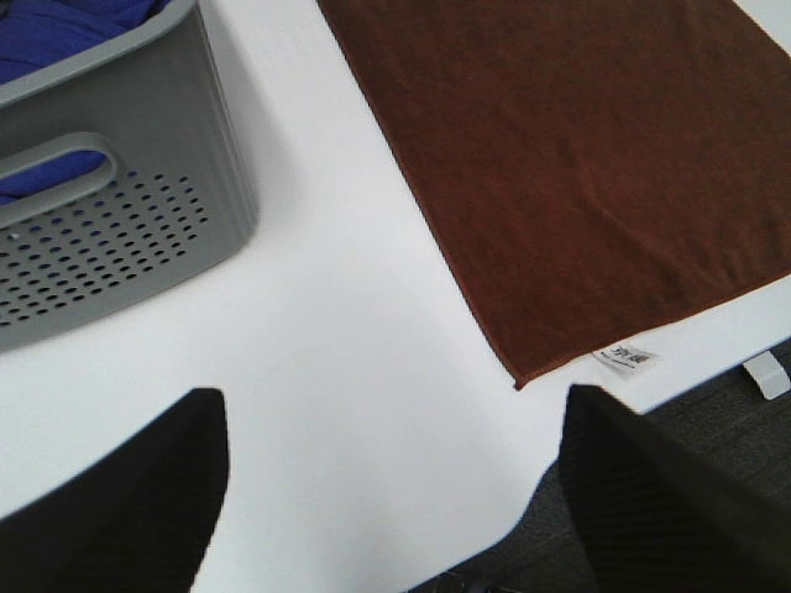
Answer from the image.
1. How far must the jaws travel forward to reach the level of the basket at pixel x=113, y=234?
0.208 meters
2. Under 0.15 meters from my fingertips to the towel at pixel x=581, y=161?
No
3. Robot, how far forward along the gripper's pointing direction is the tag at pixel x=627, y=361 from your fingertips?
0.228 meters
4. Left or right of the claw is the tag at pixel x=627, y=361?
Right
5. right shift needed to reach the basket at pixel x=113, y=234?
No
